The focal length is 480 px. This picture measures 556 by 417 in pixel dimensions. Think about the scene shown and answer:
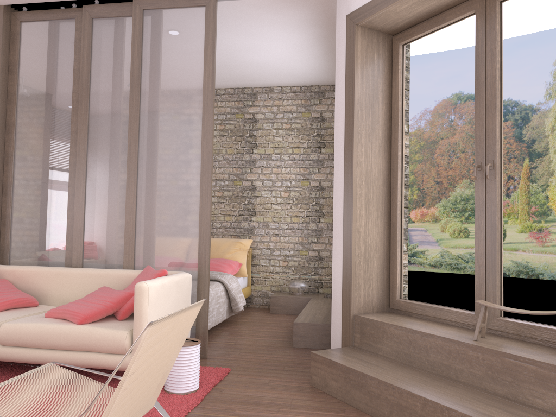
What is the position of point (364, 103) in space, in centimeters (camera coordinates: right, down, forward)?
(69, -83, 384)

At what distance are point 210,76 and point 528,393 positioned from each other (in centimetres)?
336

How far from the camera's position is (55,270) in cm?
417

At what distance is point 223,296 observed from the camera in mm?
5457

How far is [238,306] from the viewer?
555 centimetres

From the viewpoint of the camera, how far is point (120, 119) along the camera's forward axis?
14.7 ft

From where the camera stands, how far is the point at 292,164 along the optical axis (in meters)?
6.99

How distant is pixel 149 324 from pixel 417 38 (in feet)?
10.1

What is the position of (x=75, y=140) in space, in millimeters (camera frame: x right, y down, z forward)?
(-1924, -647, 4569)

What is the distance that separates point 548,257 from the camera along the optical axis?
110 inches

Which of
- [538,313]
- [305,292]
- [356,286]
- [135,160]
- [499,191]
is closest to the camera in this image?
[538,313]

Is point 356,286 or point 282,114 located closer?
point 356,286

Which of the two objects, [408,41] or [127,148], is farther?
[127,148]

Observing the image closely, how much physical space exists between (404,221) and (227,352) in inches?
78.1

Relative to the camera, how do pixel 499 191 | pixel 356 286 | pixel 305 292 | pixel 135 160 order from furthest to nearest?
pixel 305 292, pixel 135 160, pixel 356 286, pixel 499 191

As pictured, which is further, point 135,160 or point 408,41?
point 135,160

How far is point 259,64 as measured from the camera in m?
6.19

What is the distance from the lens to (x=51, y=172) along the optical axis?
15.1 feet

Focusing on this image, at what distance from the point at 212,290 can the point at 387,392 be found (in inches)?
105

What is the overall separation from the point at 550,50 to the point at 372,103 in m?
1.34

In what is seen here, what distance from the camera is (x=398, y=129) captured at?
3.88m

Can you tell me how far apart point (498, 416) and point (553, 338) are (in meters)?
0.71

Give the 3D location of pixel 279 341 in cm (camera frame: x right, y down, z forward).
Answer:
(2, 134, 487)
